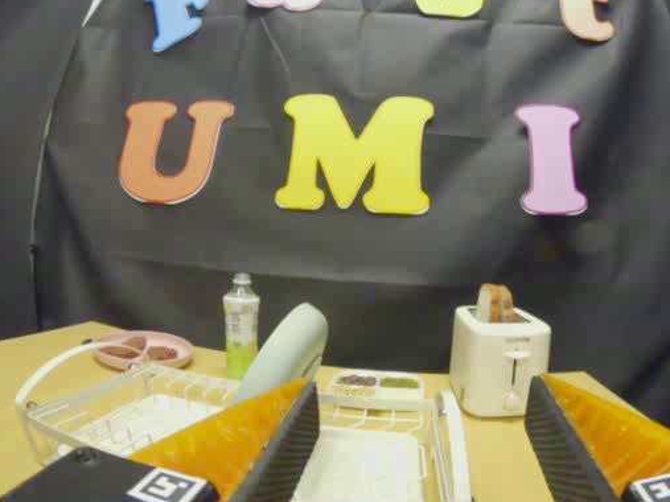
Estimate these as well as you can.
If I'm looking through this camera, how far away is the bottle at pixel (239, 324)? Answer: 0.670 meters.
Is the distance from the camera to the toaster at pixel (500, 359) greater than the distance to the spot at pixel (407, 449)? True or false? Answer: True.
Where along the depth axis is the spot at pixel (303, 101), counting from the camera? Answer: 0.924 meters.
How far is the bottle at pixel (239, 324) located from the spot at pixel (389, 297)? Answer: 0.344 meters.
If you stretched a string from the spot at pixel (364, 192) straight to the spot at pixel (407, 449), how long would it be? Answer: 0.630 meters.
